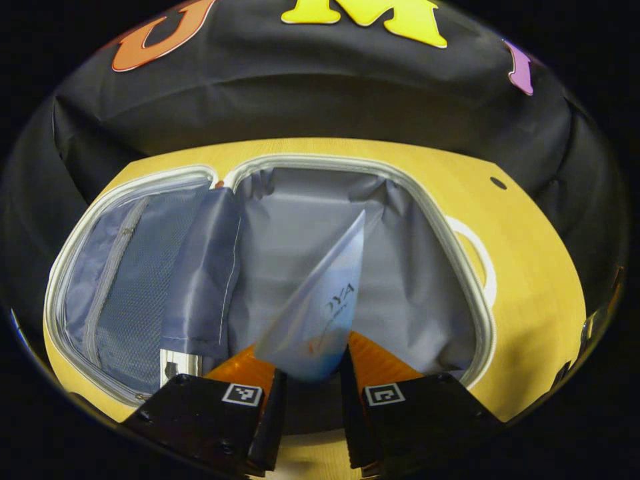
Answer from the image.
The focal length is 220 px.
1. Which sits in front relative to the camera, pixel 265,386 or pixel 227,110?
pixel 265,386
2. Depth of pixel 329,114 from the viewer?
around 36.1 cm
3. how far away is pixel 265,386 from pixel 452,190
around 41.9 cm
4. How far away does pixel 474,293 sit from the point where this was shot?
around 12.6 cm
